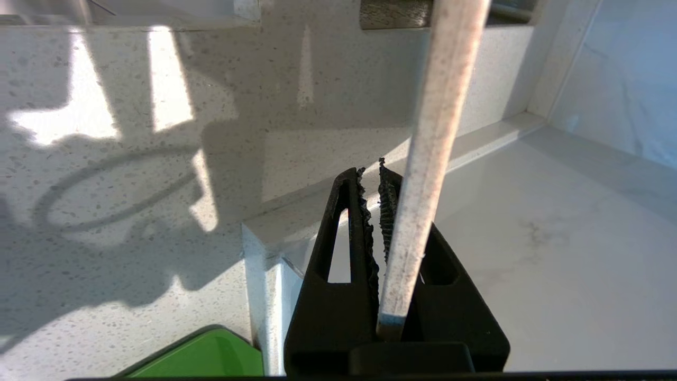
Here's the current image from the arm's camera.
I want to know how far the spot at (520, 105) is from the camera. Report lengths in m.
0.655

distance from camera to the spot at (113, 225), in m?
0.240

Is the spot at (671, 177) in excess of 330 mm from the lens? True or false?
True

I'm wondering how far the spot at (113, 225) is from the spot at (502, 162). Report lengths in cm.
51.2

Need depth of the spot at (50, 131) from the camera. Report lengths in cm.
19.1

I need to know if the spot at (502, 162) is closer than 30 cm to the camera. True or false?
False

